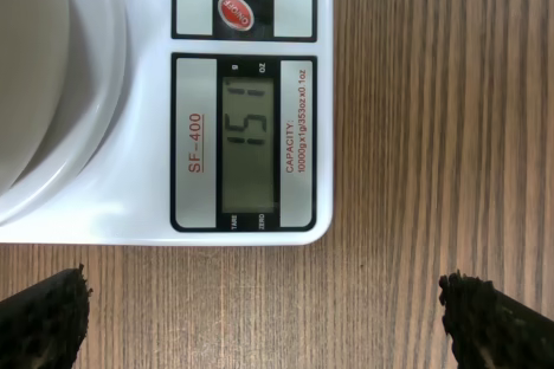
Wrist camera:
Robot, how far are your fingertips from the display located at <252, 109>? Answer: 74 millimetres in a straight line.
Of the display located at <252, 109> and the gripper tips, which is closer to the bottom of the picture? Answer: The gripper tips are nearer the bottom of the picture than the display located at <252, 109>.
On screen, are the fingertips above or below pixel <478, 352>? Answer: The fingertips appear above pixel <478, 352> in the image.
